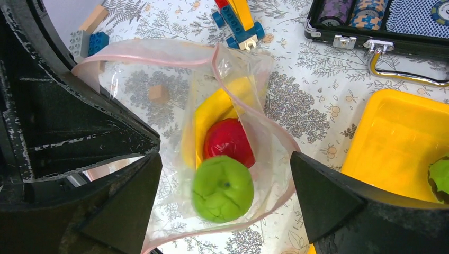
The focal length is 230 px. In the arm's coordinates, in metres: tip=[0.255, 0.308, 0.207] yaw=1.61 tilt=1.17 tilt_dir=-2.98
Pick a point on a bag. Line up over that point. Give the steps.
Bag: at (162, 76)
Going straight down, the gripper lands at: (267, 177)
Error right in the image ≈ -0.186 m
Error up in the image ≈ 0.192 m
Image right, in the arm's axes = (cos(yaw), sin(yaw)) = (cos(1.61), sin(1.61)) = (-0.039, 0.999)
Image up, in the arm's axes = (-sin(yaw), cos(yaw)) = (-0.999, -0.039)
Move = error right × image right + error up × image up = -0.186 × (-0.039, 0.999) + 0.192 × (-0.999, -0.039) = (-0.185, -0.193) m
Goal = tip + move = (0.255, 0.308) + (-0.185, -0.193) = (0.070, 0.115) m
Distance to move = √((-0.185)² + (-0.193)²) = 0.267 m
Lined up already (within 0.02 m)? 0.267 ≥ 0.02, so no
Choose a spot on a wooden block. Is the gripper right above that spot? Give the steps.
Wooden block: at (158, 92)
Going straight down, the gripper lands at: (267, 177)
Error right in the image ≈ -0.176 m
Error up in the image ≈ 0.147 m
Image right, in the arm's axes = (cos(yaw), sin(yaw)) = (cos(1.61), sin(1.61)) = (-0.039, 0.999)
Image up, in the arm's axes = (-sin(yaw), cos(yaw)) = (-0.999, -0.039)
Move = error right × image right + error up × image up = -0.176 × (-0.039, 0.999) + 0.147 × (-0.999, -0.039) = (-0.140, -0.182) m
Goal = tip + move = (0.255, 0.308) + (-0.140, -0.182) = (0.115, 0.126) m
Distance to move = √((-0.140)² + (-0.182)²) = 0.230 m
Lined up (within 0.02 m)? 0.230 ≥ 0.02, so no
